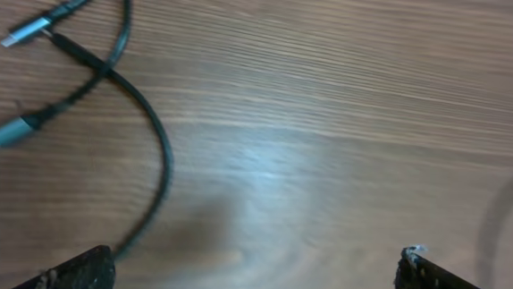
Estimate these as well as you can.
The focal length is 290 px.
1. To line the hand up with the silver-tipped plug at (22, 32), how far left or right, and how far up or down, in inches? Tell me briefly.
Shift 5.5 inches to the left and 2.6 inches up.
